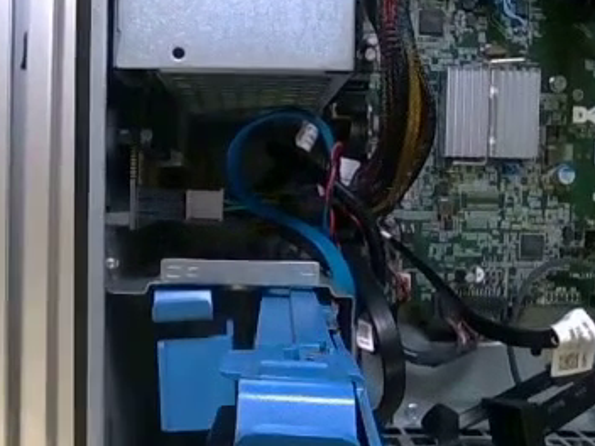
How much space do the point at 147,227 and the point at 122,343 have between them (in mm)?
37

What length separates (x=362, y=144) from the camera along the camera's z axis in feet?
0.976

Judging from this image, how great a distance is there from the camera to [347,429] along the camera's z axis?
10.6 cm

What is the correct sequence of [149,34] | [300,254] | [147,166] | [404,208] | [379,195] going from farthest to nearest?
[404,208], [379,195], [300,254], [147,166], [149,34]

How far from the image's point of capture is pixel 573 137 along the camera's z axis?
329 mm

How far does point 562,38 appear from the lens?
1.071ft

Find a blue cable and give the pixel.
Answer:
(235, 164)

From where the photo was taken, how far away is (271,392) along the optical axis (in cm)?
11.4

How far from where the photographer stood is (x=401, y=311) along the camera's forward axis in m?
0.331

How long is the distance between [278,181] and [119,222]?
0.088 meters

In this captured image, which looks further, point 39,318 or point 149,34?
point 39,318

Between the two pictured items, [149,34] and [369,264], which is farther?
[369,264]

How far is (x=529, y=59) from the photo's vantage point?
325mm

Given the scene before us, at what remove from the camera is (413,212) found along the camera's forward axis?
32.4 cm

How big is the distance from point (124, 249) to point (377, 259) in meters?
0.097

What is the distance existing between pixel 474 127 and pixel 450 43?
4.2 centimetres

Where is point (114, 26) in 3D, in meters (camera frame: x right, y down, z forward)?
(-0.048, -0.051, 0.171)

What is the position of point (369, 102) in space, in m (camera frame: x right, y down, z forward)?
(0.032, -0.055, 0.312)
